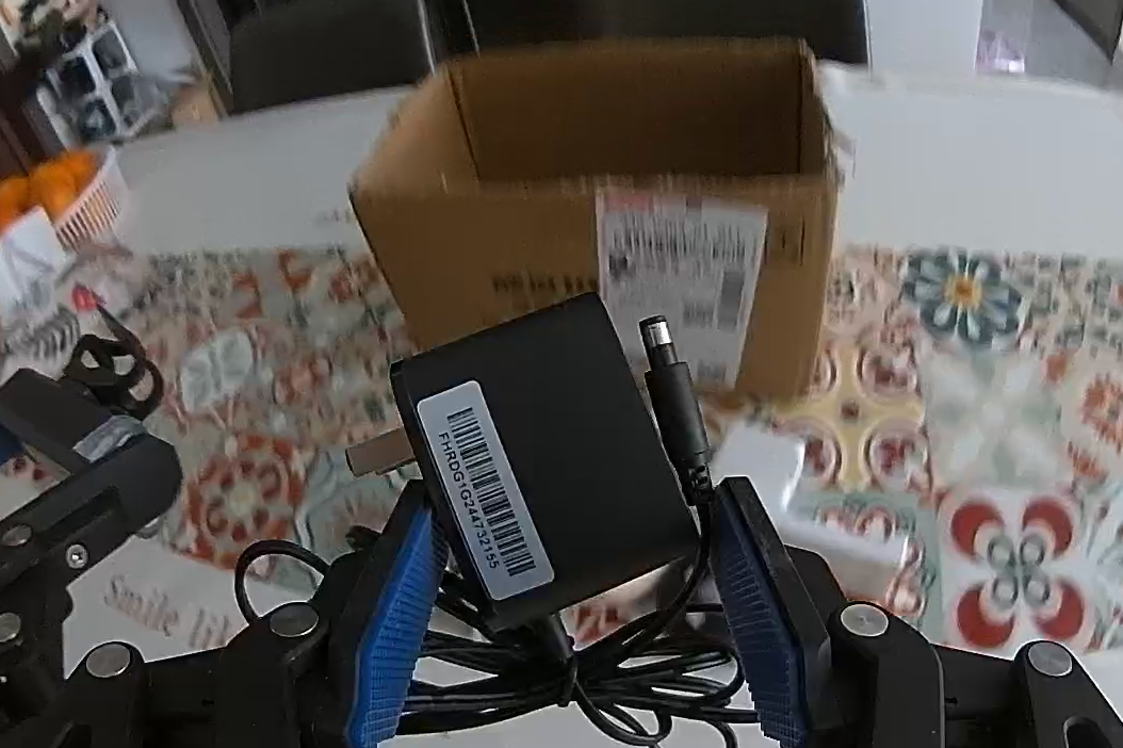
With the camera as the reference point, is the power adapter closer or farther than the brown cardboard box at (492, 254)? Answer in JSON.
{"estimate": "closer"}

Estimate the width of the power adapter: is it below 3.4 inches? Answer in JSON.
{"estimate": true}

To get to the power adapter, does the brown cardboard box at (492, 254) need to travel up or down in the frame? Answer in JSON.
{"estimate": "down"}

